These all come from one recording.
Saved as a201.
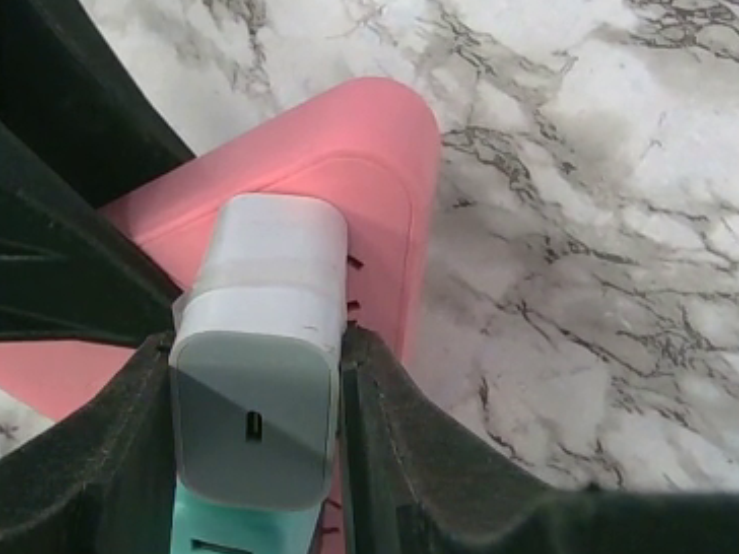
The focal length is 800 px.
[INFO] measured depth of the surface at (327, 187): 152 mm
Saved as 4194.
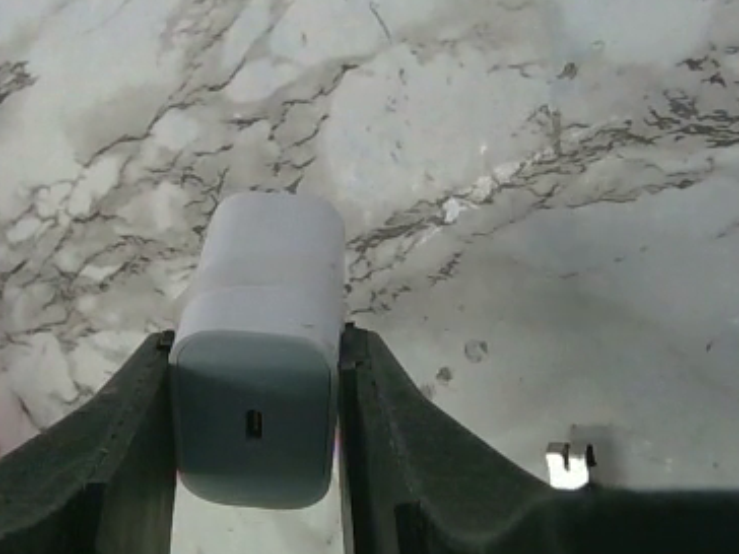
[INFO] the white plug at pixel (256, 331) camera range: 120 mm
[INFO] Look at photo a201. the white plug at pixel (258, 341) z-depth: 121 mm
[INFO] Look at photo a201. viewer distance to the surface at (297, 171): 152 mm
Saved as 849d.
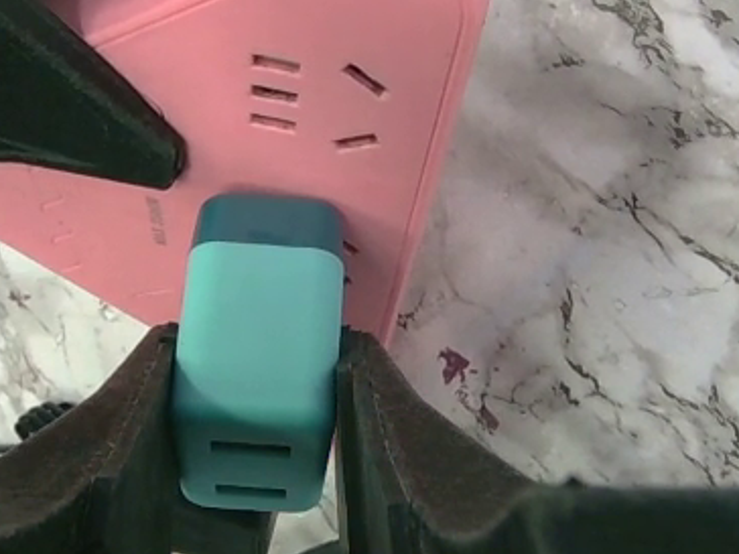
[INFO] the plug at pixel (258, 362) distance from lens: 122 mm
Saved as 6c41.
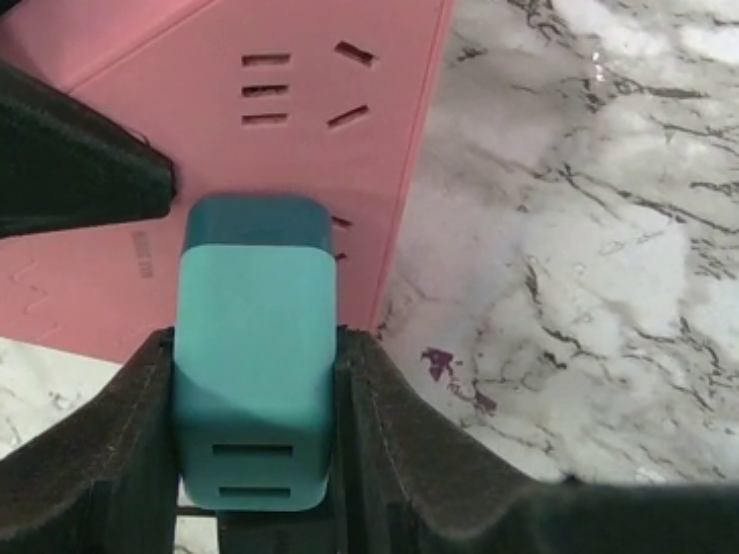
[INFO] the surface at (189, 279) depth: 130 mm
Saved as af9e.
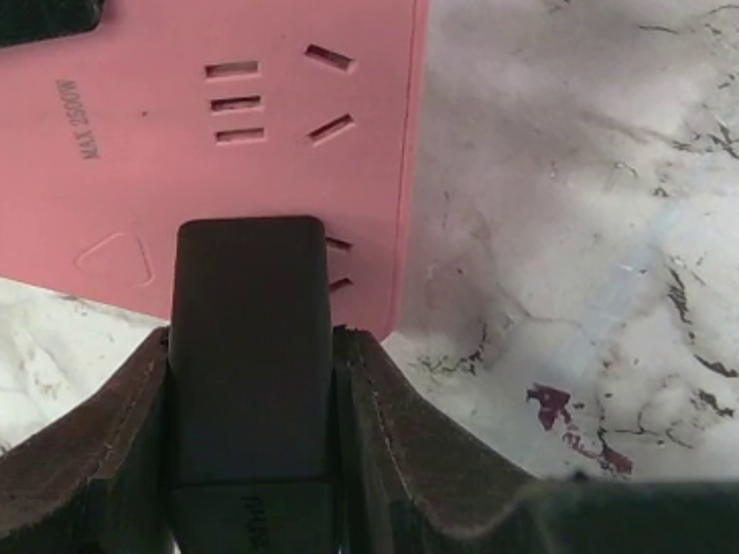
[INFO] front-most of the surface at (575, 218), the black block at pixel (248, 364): the black block at pixel (248, 364)
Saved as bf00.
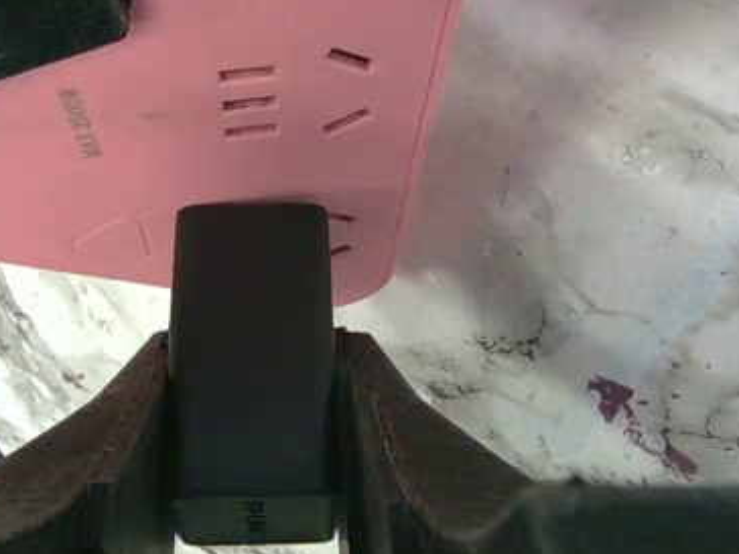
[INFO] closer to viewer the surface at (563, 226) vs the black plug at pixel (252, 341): the black plug at pixel (252, 341)
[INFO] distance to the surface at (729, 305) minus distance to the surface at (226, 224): 20 mm
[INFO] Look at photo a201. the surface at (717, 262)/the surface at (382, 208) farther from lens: the surface at (717, 262)
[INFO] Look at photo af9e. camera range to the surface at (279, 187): 128 mm
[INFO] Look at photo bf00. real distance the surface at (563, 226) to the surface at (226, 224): 71 mm
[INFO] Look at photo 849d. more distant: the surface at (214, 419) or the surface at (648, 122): the surface at (648, 122)
